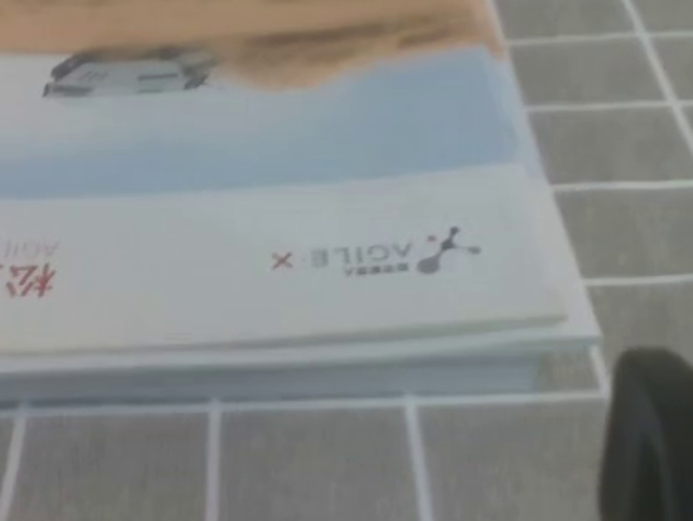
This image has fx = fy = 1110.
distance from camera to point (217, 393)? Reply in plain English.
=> Relative to the camera, point (217, 393) sits at a depth of 26.9 centimetres.
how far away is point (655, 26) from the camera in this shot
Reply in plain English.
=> Looking through the camera, point (655, 26) is about 38.9 centimetres away.
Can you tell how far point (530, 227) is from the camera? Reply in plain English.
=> Point (530, 227) is at a depth of 28.4 centimetres.
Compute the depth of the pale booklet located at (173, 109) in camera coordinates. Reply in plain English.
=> The z-distance from the camera to the pale booklet located at (173, 109) is 32.7 centimetres.
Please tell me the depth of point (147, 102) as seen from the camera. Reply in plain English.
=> Measured from the camera, point (147, 102) is 33.0 centimetres away.
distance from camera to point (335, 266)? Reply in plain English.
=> Point (335, 266) sits 27.8 centimetres from the camera.
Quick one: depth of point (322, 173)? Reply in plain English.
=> Relative to the camera, point (322, 173) sits at a depth of 30.4 centimetres.
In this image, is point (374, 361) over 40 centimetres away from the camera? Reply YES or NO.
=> NO
